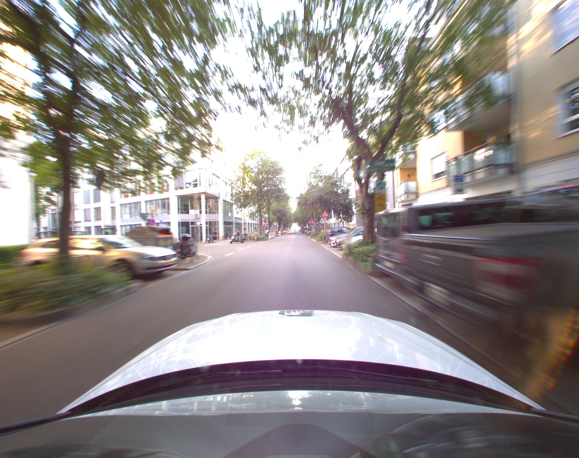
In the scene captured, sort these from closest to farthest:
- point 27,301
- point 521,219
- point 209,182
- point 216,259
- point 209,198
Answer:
point 521,219
point 27,301
point 216,259
point 209,182
point 209,198

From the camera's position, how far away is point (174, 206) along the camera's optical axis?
29.9m

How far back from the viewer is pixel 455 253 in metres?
2.48

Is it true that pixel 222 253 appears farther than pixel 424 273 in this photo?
Yes

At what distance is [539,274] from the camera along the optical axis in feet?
6.64

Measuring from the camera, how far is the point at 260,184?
28.4 m

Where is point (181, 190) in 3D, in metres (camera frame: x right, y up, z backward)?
(-15.28, 4.94, -29.47)

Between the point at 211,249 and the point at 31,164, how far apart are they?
11.7m

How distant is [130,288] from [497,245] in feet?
24.2

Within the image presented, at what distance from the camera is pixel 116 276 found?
5458mm

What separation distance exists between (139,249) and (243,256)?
5736 mm

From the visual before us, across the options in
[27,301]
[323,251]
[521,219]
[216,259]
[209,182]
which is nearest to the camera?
[521,219]

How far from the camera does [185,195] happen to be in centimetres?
3046

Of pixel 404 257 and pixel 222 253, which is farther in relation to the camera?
pixel 222 253

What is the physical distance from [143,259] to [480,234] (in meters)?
8.21

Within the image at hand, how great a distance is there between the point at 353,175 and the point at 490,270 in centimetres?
877

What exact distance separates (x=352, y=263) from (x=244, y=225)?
43860 mm

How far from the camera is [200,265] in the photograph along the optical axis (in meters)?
9.84

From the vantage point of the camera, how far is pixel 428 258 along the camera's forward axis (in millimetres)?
2965

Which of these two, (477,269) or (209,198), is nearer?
(477,269)

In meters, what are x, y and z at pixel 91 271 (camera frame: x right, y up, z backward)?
(-5.14, -1.10, -5.51)

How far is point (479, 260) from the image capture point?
2.17 metres

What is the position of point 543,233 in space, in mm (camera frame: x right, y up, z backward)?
(2525, -60, -2187)
